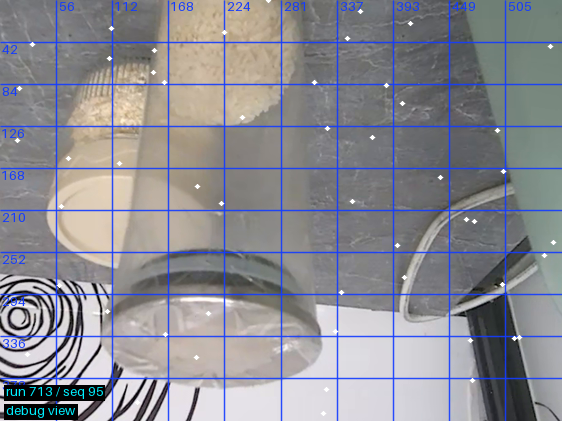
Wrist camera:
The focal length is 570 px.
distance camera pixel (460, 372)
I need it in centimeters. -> 55.2
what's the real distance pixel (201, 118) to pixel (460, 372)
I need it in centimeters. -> 44.5
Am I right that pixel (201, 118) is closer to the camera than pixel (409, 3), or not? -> Yes.
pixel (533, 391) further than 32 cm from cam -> Yes.
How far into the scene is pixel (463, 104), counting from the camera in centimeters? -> 31.5
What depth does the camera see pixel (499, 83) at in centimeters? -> 18.4
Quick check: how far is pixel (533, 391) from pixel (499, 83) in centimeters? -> 39.8
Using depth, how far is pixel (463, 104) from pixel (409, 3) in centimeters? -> 7.2
